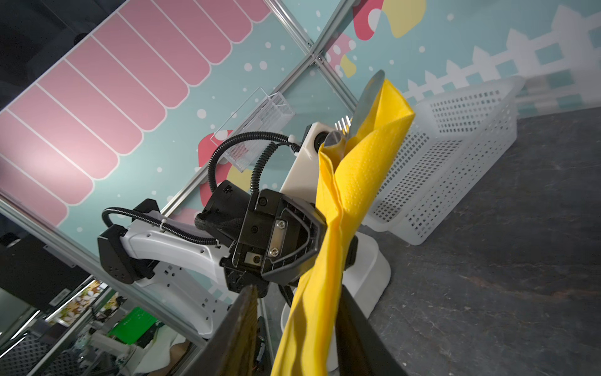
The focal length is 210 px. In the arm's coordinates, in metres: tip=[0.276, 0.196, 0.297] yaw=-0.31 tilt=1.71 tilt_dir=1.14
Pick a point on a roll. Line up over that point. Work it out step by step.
Roll: pixel (345, 202)
Spot straight below the gripper: below the picture
Offset right in the picture ≈ 0.044 m
Offset up in the picture ≈ 0.016 m
Picture right, in the arm's axes = (cos(yaw), sin(yaw)) = (cos(-0.31), sin(-0.31)) = (0.952, -0.305)
Picture up, in the arm's axes = (-sin(yaw), cos(yaw)) = (0.305, 0.952)
Move = offset right × picture right + offset up × picture up = 0.044 × (0.952, -0.305) + 0.016 × (0.305, 0.952) = (0.047, 0.002) m
Goal = tip + move = (0.276, 0.196) + (0.047, 0.002) = (0.323, 0.198) m
Distance to move = √(0.047² + 0.002²) = 0.047 m
Lined up already (within 0.02 m)? 0.047 ≥ 0.02, so no
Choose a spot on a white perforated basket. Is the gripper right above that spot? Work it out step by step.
White perforated basket: pixel (455, 155)
Spot straight below the gripper: below the picture
Offset right in the picture ≈ 0.204 m
Offset up in the picture ≈ 0.257 m
Picture right, in the arm's axes = (cos(yaw), sin(yaw)) = (cos(-0.31), sin(-0.31)) = (0.952, -0.305)
Picture up, in the arm's axes = (-sin(yaw), cos(yaw)) = (0.305, 0.952)
Move = offset right × picture right + offset up × picture up = 0.204 × (0.952, -0.305) + 0.257 × (0.305, 0.952) = (0.273, 0.182) m
Goal = tip + move = (0.276, 0.196) + (0.273, 0.182) = (0.549, 0.378) m
Distance to move = √(0.273² + 0.182²) = 0.328 m
Lined up (within 0.02 m)? 0.328 ≥ 0.02, so no
